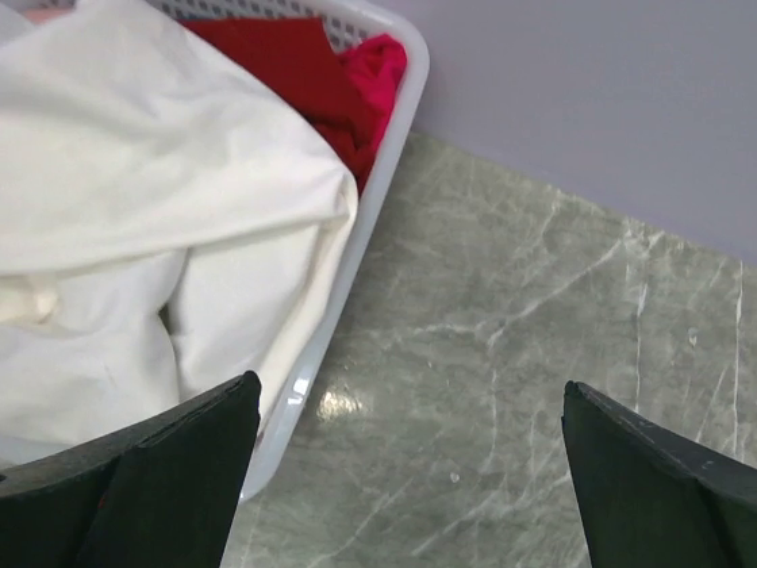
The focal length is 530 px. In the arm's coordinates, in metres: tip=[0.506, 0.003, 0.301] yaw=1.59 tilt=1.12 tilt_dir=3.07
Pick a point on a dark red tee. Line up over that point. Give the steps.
Dark red tee: pixel (291, 69)
Going straight down, the gripper lands at: (354, 430)
Offset right in the picture ≈ -0.059 m
Offset up in the picture ≈ 0.220 m
Picture right, in the arm's axes = (cos(yaw), sin(yaw)) = (cos(1.59), sin(1.59)) = (-0.019, 1.000)
Picture up, in the arm's axes = (-sin(yaw), cos(yaw)) = (-1.000, -0.019)
Move = offset right × picture right + offset up × picture up = -0.059 × (-0.019, 1.000) + 0.220 × (-1.000, -0.019) = (-0.219, -0.063) m
Target = tip + move = (0.506, 0.003) + (-0.219, -0.063) = (0.287, -0.060) m
Length of the move = √((-0.219)² + (-0.063)²) = 0.228 m
Lined up already (within 0.02 m)? 0.228 ≥ 0.02, so no
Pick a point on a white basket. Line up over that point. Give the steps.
White basket: pixel (394, 150)
Going straight down, the gripper lands at: (354, 430)
Offset right in the picture ≈ 0.010 m
Offset up in the picture ≈ 0.179 m
Picture right, in the arm's axes = (cos(yaw), sin(yaw)) = (cos(1.59), sin(1.59)) = (-0.019, 1.000)
Picture up, in the arm's axes = (-sin(yaw), cos(yaw)) = (-1.000, -0.019)
Move = offset right × picture right + offset up × picture up = 0.010 × (-0.019, 1.000) + 0.179 × (-1.000, -0.019) = (-0.179, 0.007) m
Target = tip + move = (0.506, 0.003) + (-0.179, 0.007) = (0.327, 0.010) m
Length of the move = √((-0.179)² + 0.007²) = 0.179 m
Lined up already (within 0.02 m)? 0.179 ≥ 0.02, so no
